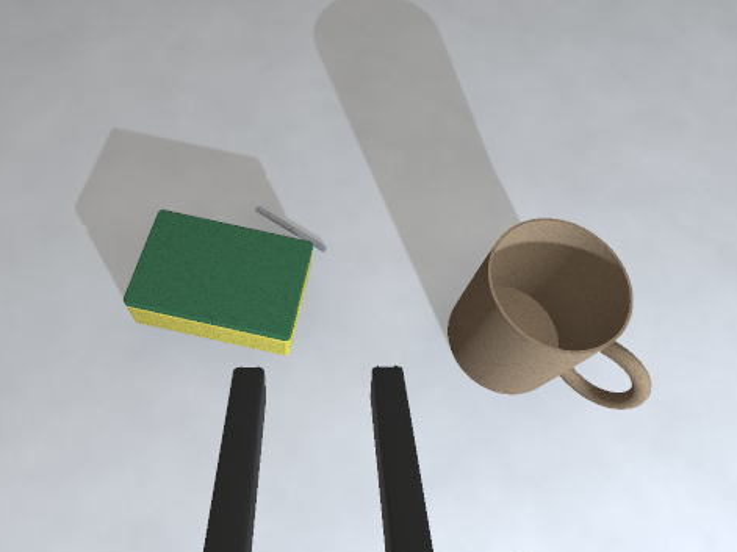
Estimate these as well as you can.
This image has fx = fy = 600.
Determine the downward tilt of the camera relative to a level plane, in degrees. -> 65°.
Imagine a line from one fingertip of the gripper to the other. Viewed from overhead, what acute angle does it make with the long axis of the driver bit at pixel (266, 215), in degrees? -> 33°.
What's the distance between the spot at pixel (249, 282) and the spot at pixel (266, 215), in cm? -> 8 cm.
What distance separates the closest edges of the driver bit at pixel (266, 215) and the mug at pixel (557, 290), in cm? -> 10 cm.
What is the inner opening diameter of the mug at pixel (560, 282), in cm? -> 8 cm.
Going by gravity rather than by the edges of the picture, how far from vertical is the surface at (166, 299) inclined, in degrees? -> 90°.
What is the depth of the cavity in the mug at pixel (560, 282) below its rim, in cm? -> 10 cm.
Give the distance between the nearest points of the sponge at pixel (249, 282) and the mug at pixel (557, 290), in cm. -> 10 cm.
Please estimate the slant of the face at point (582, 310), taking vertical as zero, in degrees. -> 1°.
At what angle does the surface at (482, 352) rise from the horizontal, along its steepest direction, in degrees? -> 89°.
